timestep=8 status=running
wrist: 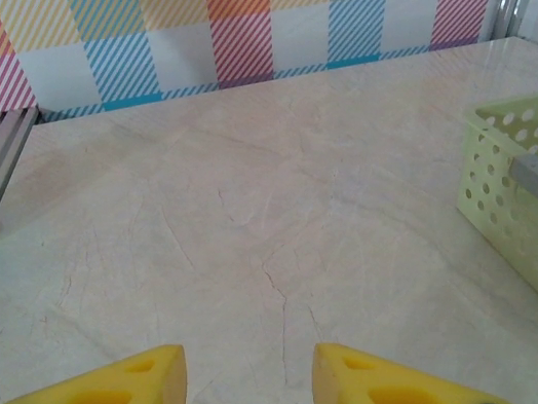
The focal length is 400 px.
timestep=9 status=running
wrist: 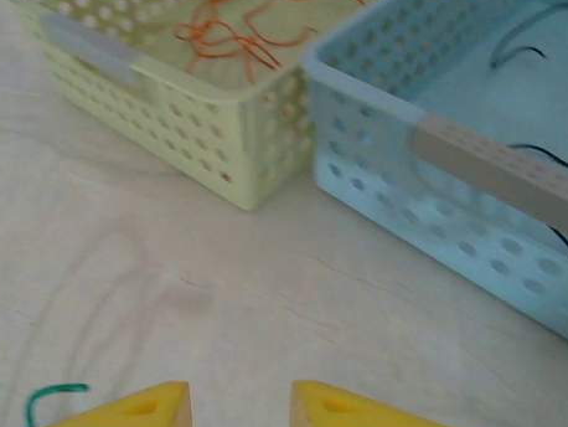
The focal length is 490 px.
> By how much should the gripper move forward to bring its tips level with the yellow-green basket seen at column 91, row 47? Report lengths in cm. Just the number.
18.6
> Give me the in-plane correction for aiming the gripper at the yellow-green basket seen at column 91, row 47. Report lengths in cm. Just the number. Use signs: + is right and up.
[-7.2, +4.4]
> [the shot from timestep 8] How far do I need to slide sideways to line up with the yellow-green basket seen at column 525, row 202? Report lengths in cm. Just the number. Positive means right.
+16.7
